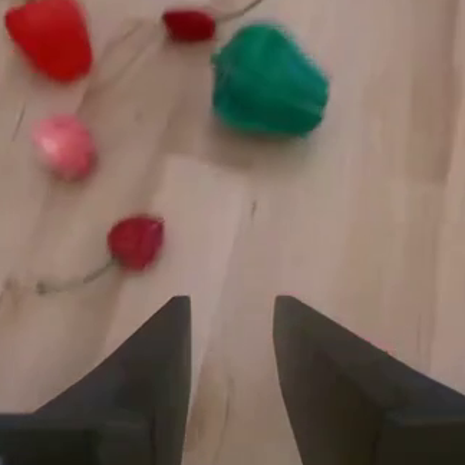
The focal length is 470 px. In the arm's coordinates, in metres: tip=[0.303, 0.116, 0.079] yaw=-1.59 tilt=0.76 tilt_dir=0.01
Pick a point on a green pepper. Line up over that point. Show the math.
Green pepper: at (270, 81)
Going straight down, the gripper lands at: (225, 362)
Error right in the picture ≈ 0.020 m
Error up in the picture ≈ 0.110 m
Picture right, in the arm's axes = (cos(yaw), sin(yaw)) = (cos(-1.59), sin(-1.59)) = (-0.019, -1.000)
Picture up, in the arm's axes = (-sin(yaw), cos(yaw)) = (1.000, -0.019)
Move = error right × picture right + error up × picture up = 0.020 × (-0.019, -1.000) + 0.110 × (1.000, -0.019) = (0.110, -0.022) m
New position = tip + move = (0.303, 0.116) + (0.110, -0.022) = (0.413, 0.094) m
Length of the move = √(0.110² + (-0.022)²) = 0.112 m
Already lined up (within 0.02 m)? 0.112 ≥ 0.02, so no
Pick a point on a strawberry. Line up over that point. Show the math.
Strawberry: at (50, 35)
Going straight down, the gripper lands at: (225, 362)
Error right in the picture ≈ -0.082 m
Error up in the picture ≈ 0.146 m
Picture right, in the arm's axes = (cos(yaw), sin(yaw)) = (cos(-1.59), sin(-1.59)) = (-0.019, -1.000)
Picture up, in the arm's axes = (-sin(yaw), cos(yaw)) = (1.000, -0.019)
Move = error right × picture right + error up × picture up = -0.082 × (-0.019, -1.000) + 0.146 × (1.000, -0.019) = (0.148, 0.079) m
New position = tip + move = (0.303, 0.116) + (0.148, 0.079) = (0.451, 0.195) m
Length of the move = √(0.148² + 0.079²) = 0.168 m
Already lined up (within 0.02 m)? 0.168 ≥ 0.02, so no
